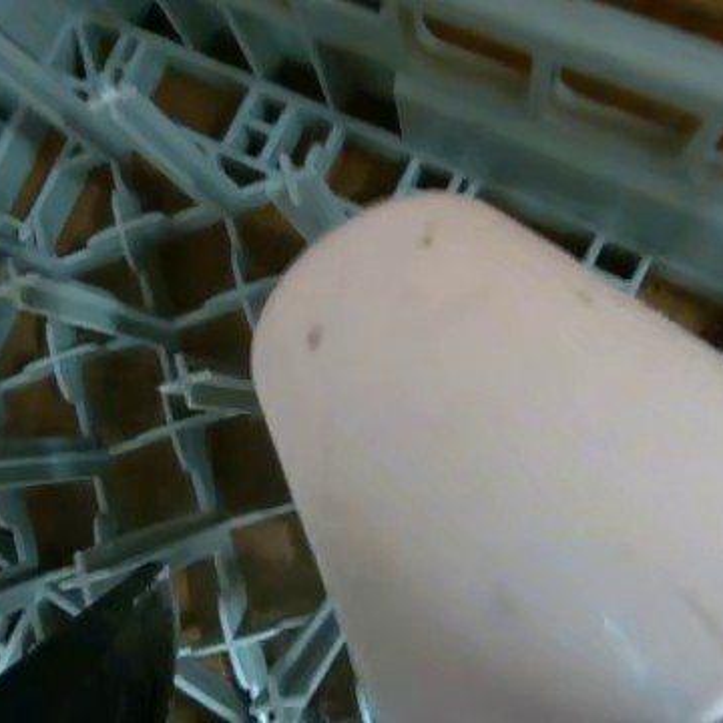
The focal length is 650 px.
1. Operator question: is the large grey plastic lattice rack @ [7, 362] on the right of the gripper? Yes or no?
No
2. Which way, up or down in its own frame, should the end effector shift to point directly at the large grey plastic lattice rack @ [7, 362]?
down
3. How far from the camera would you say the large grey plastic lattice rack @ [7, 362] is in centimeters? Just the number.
25.2
